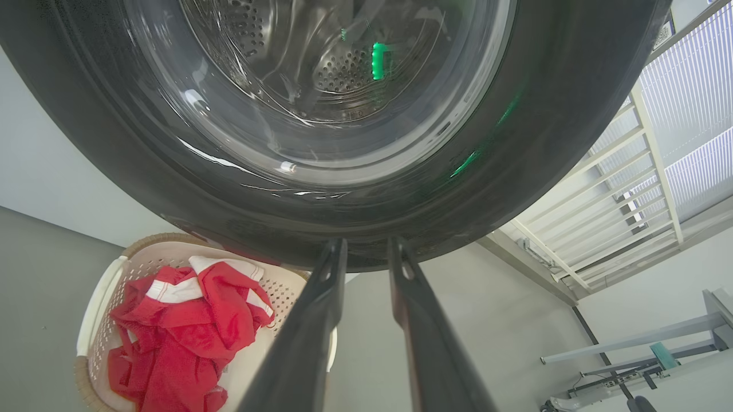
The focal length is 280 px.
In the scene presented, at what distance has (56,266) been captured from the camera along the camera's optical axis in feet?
1.27

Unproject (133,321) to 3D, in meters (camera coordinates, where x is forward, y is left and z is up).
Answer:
(0.335, 0.287, -0.152)

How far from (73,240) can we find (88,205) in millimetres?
128

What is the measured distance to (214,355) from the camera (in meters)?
0.35

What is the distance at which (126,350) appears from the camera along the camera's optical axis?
0.35m

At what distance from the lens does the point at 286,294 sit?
48.1 centimetres

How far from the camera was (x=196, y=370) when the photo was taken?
1.164ft

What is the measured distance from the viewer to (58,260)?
39.4 centimetres

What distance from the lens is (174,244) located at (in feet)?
1.24

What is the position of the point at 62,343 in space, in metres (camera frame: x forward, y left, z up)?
(0.345, 0.400, -0.190)

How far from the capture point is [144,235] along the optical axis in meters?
0.40

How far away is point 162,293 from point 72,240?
0.734 ft

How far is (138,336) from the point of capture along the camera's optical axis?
34.5cm

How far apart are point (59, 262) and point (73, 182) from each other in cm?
16.6

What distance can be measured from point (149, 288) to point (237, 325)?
0.12 metres

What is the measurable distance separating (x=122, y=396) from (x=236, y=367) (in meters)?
0.15

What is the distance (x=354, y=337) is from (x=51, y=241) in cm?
58.3

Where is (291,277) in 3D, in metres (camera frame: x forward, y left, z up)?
(0.469, 0.124, -0.132)
